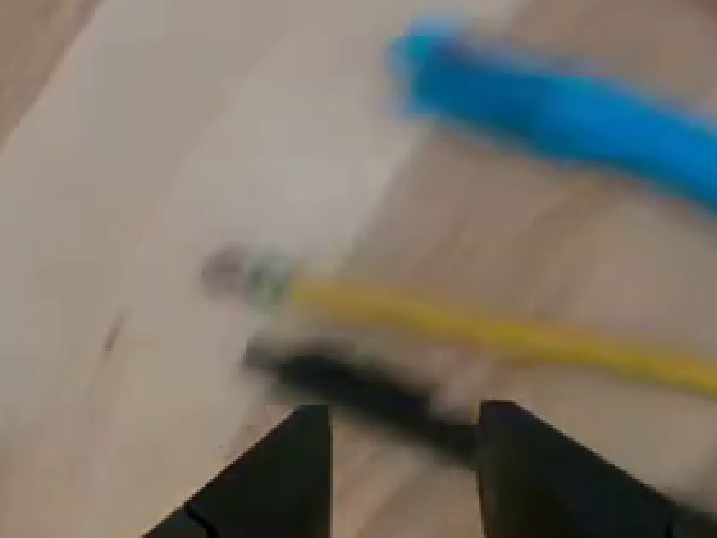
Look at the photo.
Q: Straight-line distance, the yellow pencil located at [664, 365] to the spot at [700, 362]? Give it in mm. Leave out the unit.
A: 7
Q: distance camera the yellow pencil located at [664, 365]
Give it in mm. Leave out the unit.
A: 177
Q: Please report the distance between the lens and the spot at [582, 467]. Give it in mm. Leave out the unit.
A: 84
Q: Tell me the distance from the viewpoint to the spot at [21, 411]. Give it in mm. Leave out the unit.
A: 202
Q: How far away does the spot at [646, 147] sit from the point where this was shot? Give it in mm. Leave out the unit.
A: 175
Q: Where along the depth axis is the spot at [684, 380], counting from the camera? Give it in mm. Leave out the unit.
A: 176
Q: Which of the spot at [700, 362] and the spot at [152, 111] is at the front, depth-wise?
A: spot at [700, 362]
